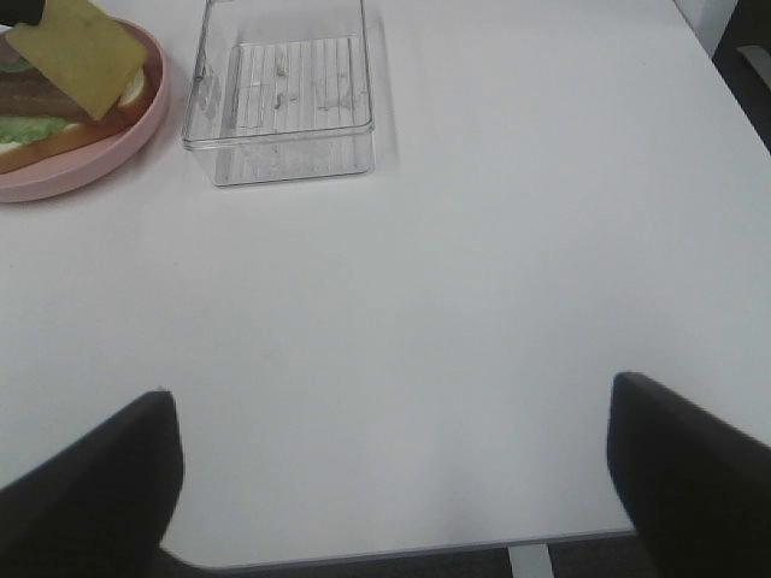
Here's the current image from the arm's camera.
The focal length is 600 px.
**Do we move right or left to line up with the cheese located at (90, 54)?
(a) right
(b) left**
b

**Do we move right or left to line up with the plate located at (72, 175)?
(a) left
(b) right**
a

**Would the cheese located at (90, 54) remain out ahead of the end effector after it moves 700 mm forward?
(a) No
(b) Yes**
a

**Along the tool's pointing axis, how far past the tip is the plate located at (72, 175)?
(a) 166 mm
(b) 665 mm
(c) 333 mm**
c

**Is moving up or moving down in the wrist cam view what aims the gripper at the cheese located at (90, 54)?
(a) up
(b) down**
a

